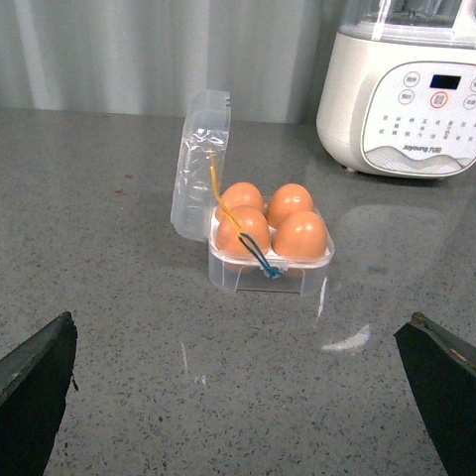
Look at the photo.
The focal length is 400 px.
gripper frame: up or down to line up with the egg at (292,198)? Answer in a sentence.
Move down.

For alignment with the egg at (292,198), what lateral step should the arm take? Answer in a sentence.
I'd say 6.9 centimetres right.

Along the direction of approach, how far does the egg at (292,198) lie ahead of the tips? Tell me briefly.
Looks like 23.7 centimetres.

